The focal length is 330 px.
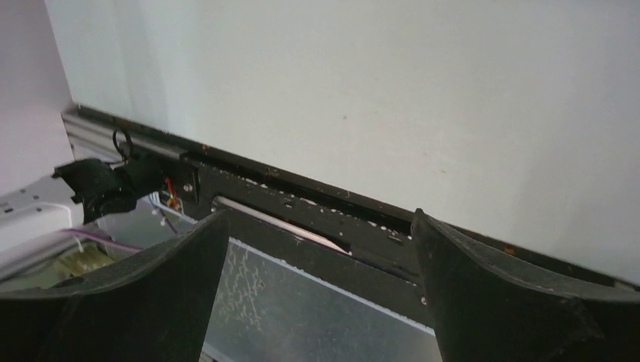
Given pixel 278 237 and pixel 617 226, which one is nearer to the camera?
pixel 617 226

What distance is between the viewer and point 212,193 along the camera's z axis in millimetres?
521

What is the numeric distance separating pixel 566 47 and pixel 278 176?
332 millimetres

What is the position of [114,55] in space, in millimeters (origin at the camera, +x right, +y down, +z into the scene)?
(-339, -205, 523)

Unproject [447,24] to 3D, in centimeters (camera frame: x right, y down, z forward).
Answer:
(10.7, -13.5, 27.8)

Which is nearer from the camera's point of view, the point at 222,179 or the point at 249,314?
the point at 222,179

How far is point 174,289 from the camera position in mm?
94

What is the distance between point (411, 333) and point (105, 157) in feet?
2.135

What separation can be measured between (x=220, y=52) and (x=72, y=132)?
0.494 metres

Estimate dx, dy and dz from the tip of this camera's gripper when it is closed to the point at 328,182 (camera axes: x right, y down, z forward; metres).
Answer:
(0.009, -0.016, 0.253)

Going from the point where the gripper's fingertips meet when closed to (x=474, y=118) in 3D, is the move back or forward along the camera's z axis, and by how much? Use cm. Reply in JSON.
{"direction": "forward", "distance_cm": 14.4}

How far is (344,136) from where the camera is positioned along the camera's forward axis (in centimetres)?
36.8

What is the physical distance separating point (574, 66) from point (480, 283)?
247mm

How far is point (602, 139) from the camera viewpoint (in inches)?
9.96

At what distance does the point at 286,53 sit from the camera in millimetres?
365

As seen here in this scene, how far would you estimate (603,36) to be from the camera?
232mm

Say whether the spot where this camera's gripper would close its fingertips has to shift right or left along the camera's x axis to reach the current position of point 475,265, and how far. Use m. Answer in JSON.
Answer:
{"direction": "right", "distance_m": 0.043}

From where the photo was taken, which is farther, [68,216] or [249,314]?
[249,314]

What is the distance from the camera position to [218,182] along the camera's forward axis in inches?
19.89

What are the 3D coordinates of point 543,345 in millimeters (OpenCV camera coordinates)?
(43, 32, 62)

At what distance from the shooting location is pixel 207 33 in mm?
412

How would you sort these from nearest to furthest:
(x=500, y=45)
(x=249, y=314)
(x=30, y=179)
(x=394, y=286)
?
1. (x=500, y=45)
2. (x=394, y=286)
3. (x=249, y=314)
4. (x=30, y=179)

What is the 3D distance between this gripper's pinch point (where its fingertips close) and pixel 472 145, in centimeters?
21.5

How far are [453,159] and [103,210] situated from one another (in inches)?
18.36

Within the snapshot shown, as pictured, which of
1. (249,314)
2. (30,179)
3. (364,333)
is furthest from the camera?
(30,179)

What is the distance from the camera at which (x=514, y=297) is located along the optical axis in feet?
0.232

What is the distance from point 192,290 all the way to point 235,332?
622 mm
